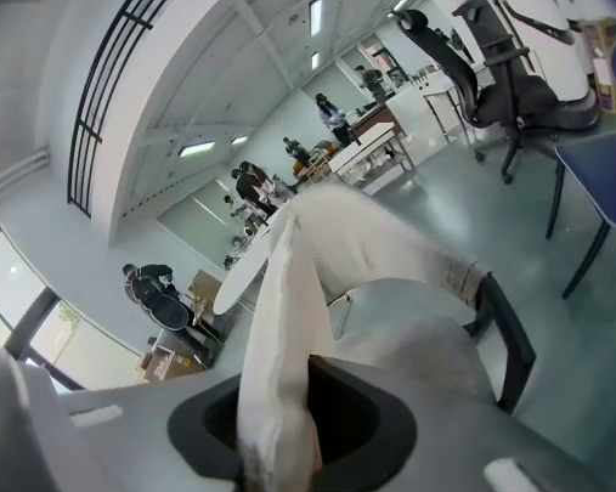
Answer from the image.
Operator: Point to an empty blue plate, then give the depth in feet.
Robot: The camera can't see the empty blue plate from here.
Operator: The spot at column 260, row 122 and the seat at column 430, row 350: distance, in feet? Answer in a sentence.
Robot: As the crow flies, the spot at column 260, row 122 to the seat at column 430, row 350 is 21.8 feet.
